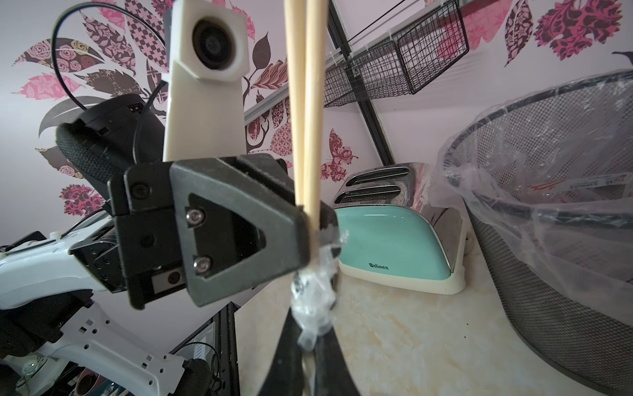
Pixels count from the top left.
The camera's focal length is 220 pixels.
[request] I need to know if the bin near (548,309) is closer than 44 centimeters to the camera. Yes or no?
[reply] yes
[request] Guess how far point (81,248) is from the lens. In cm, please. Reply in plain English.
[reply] From the viewpoint of this photo, point (81,248) is 21.0 centimeters away.
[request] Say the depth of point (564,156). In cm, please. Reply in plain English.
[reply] Measured from the camera, point (564,156) is 29.3 centimeters away.
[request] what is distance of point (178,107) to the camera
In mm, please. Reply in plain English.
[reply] Along the camera's viewing axis, point (178,107) is 117 millimeters out.
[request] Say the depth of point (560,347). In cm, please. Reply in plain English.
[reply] Point (560,347) lies at roughly 25.9 centimeters from the camera.
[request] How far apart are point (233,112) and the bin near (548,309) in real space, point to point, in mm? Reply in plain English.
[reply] distance from point (233,112) to the bin near (548,309) is roughly 360 millimeters
